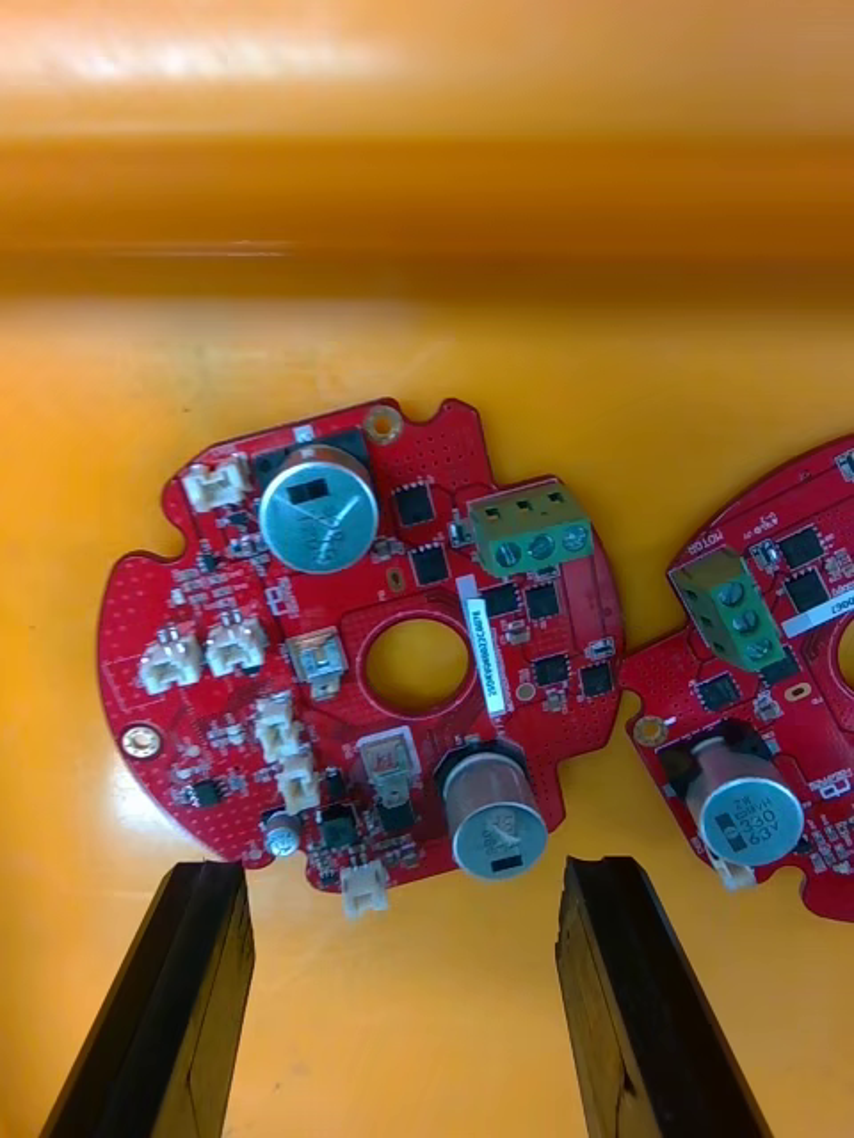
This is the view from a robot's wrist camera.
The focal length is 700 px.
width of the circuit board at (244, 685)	9 cm
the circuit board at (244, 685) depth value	12 cm
